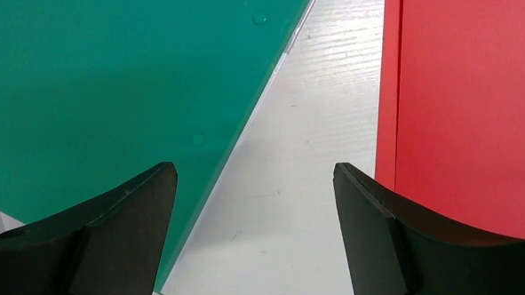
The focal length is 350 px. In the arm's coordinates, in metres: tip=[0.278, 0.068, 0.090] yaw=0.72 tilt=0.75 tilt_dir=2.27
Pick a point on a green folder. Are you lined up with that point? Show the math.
Green folder: at (137, 32)
Spot straight below the gripper: (256, 137)
Offset right in the picture ≈ -0.073 m
Offset up in the picture ≈ 0.068 m
Picture right, in the arm's axes = (cos(yaw), sin(yaw)) = (cos(0.72), sin(0.72)) = (0.752, 0.659)
Picture up, in the arm's axes = (-sin(yaw), cos(yaw)) = (-0.659, 0.752)
Move = offset right * picture right + offset up * picture up = -0.073 * (0.752, 0.659) + 0.068 * (-0.659, 0.752) = (-0.100, 0.003) m
Target = tip + move = (0.278, 0.068) + (-0.100, 0.003) = (0.178, 0.071) m
Length of the move = sqrt((-0.100)^2 + 0.003^2) = 0.100 m
Lined up (within 0.02 m)? 0.100 >= 0.02, so no
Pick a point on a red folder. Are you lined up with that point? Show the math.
Red folder: at (463, 136)
Spot straight below the gripper: (256, 137)
Offset right in the picture ≈ 0.145 m
Offset up in the picture ≈ 0.000 m
Picture right, in the arm's axes = (cos(yaw), sin(yaw)) = (cos(0.72), sin(0.72)) = (0.752, 0.659)
Picture up, in the arm's axes = (-sin(yaw), cos(yaw)) = (-0.659, 0.752)
Move = offset right * picture right + offset up * picture up = 0.145 * (0.752, 0.659) + 0.000 * (-0.659, 0.752) = (0.109, 0.096) m
Target = tip + move = (0.278, 0.068) + (0.109, 0.096) = (0.387, 0.164) m
Length of the move = sqrt(0.109^2 + 0.096^2) = 0.145 m
Lined up (within 0.02 m)? 0.145 >= 0.02, so no
